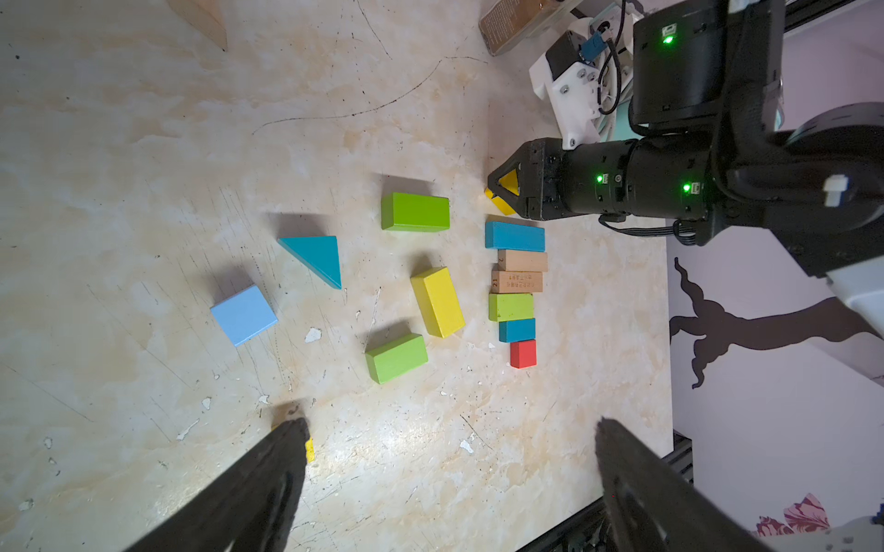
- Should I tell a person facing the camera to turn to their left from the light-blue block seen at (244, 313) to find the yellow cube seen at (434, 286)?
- yes
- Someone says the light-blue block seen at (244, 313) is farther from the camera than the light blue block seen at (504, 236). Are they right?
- no
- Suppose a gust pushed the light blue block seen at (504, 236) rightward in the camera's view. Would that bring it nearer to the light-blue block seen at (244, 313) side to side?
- no
